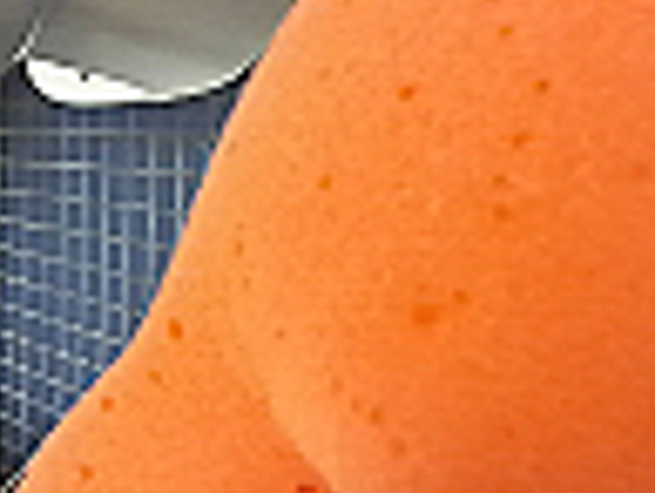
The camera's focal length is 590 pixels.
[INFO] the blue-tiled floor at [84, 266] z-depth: 94.1 centimetres
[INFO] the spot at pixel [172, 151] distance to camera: 81.2 centimetres
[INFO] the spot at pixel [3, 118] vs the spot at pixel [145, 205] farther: The spot at pixel [3, 118]
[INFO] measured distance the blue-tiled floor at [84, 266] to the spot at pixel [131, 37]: 46.1 centimetres
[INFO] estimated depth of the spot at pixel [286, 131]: 8.1 centimetres
